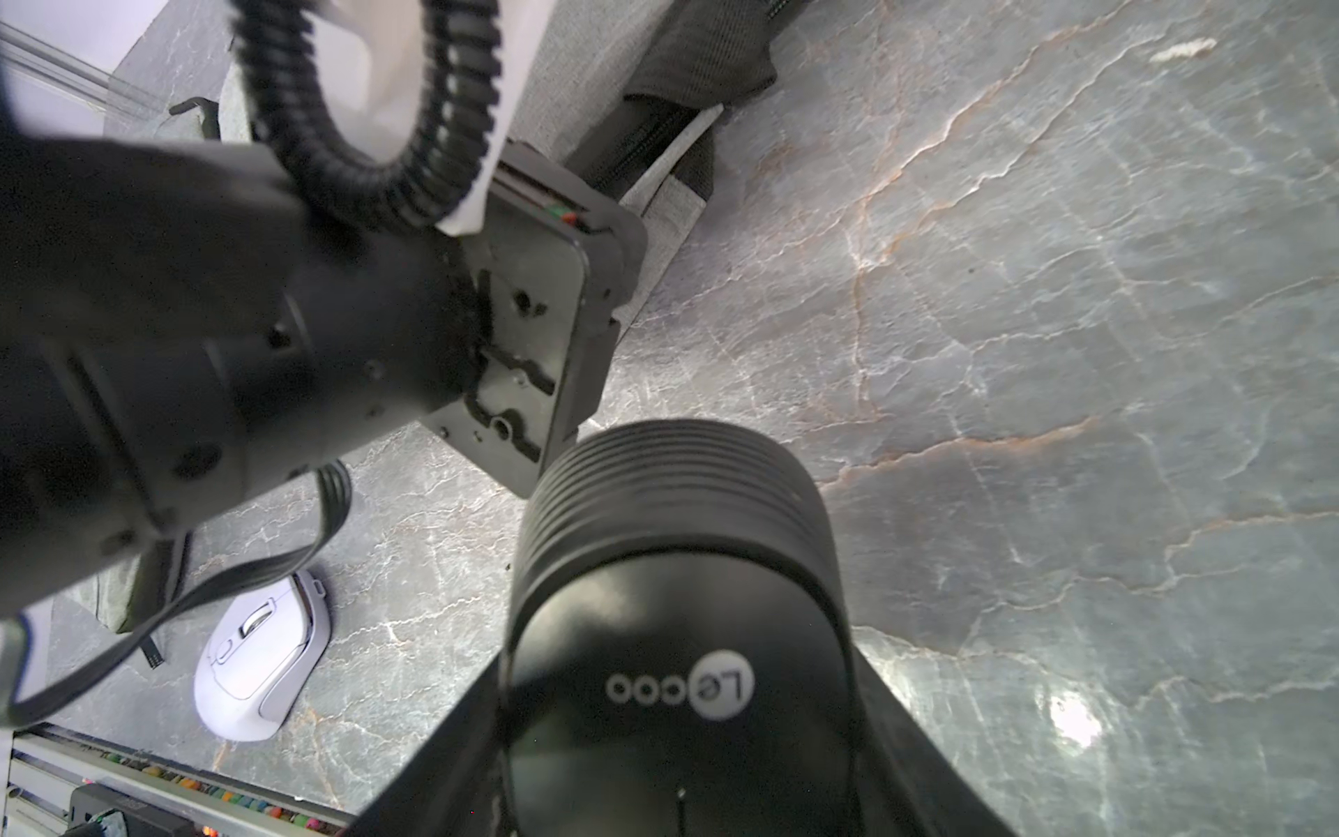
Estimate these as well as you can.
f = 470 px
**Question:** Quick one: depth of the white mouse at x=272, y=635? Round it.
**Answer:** 10 inches.

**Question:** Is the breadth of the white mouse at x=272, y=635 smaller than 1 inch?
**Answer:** Nope

